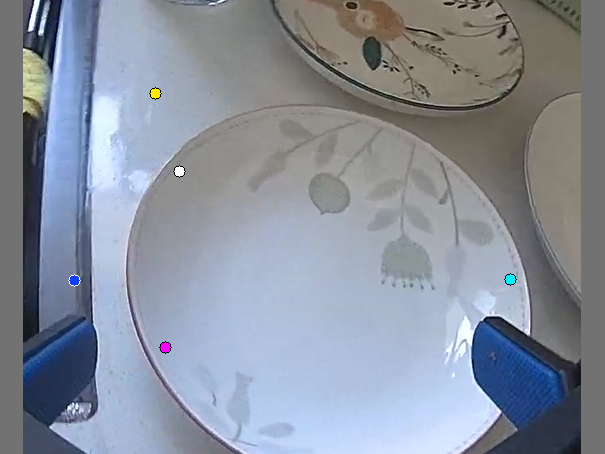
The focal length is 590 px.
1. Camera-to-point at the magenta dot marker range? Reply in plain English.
The point at the magenta dot marker sits about 22.1 cm away.
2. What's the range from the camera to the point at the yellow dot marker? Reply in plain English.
Its depth is about 32.5 cm.
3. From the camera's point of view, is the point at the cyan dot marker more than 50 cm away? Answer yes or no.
No
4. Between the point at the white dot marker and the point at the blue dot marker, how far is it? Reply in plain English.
It comes to 6.9 cm.
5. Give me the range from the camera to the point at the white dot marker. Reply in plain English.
It's about 26.3 cm away.
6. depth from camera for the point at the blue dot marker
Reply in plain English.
Maybe 25.7 cm.
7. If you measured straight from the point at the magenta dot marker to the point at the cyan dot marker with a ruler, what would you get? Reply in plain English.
Roughly 16.4 cm.
